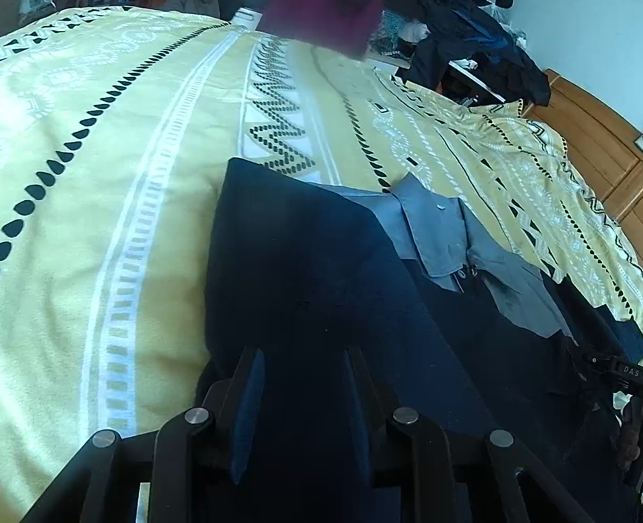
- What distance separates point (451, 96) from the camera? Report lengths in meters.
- 1.288 m.
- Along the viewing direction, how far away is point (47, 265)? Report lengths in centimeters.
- 13.7 cm.
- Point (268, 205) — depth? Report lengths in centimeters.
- 23.9 cm.
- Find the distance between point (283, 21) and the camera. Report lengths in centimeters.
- 108.4 cm.
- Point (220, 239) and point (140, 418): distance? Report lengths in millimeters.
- 122 mm.
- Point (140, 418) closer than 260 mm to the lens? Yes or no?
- Yes.
